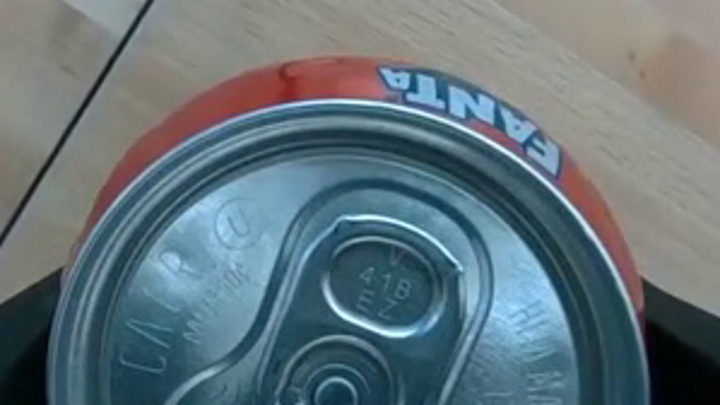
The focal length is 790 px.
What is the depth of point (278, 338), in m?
0.07
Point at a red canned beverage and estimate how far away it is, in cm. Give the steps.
Pixel: (352, 372)
Endpoints: (55, 334), (640, 331)
Span in pixels = sqrt((640 - 55)^2 + (334 - 331)^2) = 585 px
Real span: about 5.3 cm
Distance = focal length * real span / span in pixels = 790 * 5.3 / 585 = 7.2 cm
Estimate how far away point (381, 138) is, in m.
0.07
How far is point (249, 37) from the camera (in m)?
0.19
